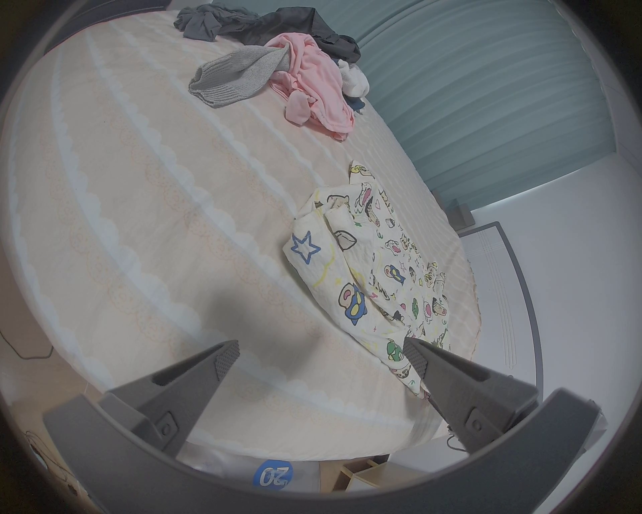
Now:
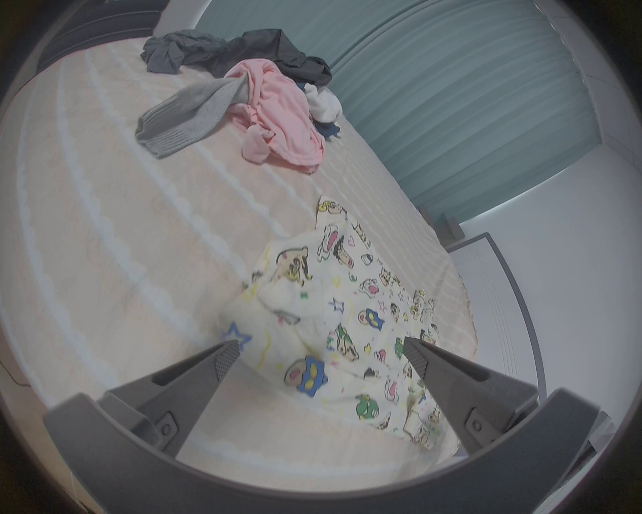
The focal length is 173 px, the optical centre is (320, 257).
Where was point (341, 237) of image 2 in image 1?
[371, 197]
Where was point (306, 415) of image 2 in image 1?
[345, 348]
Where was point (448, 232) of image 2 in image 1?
[459, 218]
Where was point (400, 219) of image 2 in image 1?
[415, 196]
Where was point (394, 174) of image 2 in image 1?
[409, 155]
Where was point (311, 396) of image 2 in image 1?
[354, 324]
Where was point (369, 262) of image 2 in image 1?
[392, 226]
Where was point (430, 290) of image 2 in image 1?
[440, 266]
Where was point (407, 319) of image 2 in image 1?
[422, 284]
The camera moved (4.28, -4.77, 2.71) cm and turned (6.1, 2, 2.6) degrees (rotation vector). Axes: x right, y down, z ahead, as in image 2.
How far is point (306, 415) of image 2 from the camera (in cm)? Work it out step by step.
Same point in image 1: (345, 348)
Lens distortion: too large to triangulate
Depth ≈ 14.8 cm
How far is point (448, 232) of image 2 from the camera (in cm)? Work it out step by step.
Same point in image 1: (459, 218)
Lens distortion: too large to triangulate
Depth ≈ 132.1 cm
